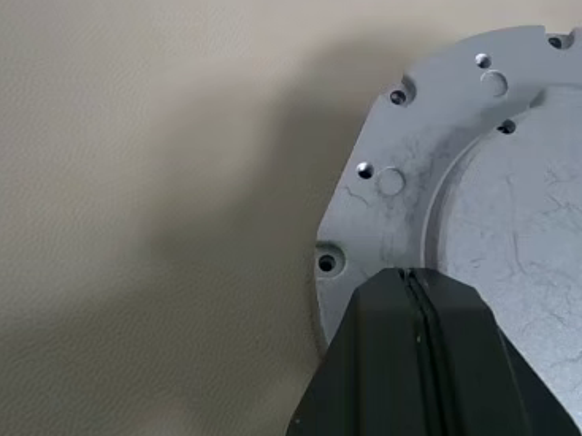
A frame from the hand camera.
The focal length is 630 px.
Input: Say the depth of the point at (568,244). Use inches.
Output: It's roughly 4.0 in from the lens.
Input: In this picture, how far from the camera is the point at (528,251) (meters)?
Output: It's roughly 0.101 m from the lens.
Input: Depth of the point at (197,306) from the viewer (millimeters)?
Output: 114 mm from the camera.
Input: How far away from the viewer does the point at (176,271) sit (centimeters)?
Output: Roughly 11.5 cm.
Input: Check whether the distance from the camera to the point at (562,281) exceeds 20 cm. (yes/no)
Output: no
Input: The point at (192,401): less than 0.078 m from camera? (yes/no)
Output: no
